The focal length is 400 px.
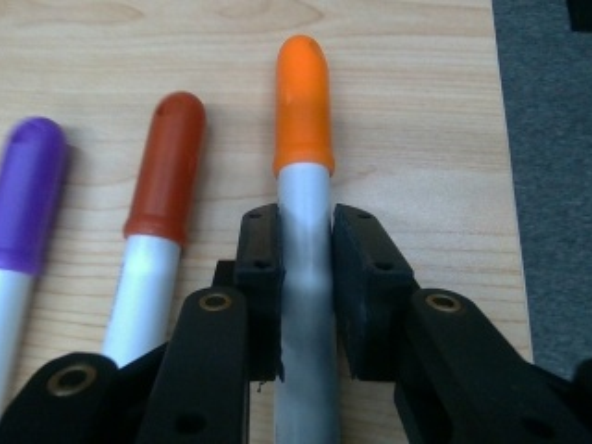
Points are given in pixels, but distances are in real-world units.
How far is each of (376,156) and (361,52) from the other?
1.63 inches

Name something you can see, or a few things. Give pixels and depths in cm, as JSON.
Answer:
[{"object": "red-brown marker", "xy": [165, 167], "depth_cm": 10.9}, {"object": "orange-capped marker", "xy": [302, 102], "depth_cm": 10.2}]

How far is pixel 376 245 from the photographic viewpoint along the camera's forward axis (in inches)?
3.12

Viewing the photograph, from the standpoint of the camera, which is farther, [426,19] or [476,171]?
[426,19]

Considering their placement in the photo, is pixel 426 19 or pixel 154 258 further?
pixel 426 19

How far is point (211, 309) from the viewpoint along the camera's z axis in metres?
0.07

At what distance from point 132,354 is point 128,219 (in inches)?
1.49

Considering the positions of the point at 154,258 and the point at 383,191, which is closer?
the point at 154,258

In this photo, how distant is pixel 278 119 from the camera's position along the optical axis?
106 millimetres

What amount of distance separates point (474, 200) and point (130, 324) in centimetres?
10.3

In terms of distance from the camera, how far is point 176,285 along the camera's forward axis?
0.11 metres

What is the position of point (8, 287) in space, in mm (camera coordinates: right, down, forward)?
(-73, 17, 97)

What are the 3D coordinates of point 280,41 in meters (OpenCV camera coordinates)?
(-0.006, -0.065, 0.143)

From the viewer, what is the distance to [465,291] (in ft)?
0.38

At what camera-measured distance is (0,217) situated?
0.10 metres

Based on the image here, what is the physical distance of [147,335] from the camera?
95 mm

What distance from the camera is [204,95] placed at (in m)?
0.13

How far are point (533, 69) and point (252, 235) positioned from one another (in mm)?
1090
